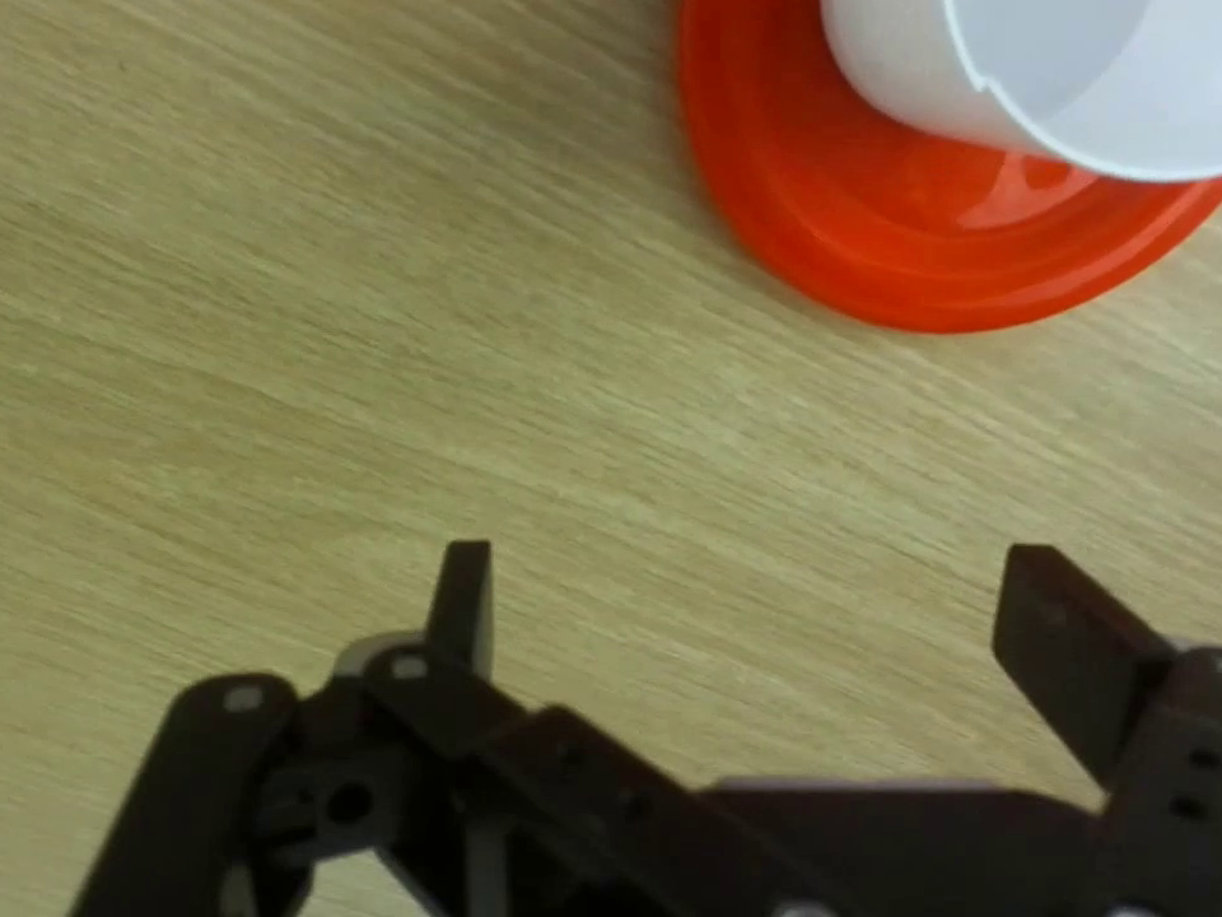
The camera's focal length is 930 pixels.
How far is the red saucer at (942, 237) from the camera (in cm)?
22.0
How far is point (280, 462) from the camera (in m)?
0.247
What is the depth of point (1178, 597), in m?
0.262
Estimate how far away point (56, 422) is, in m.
0.243
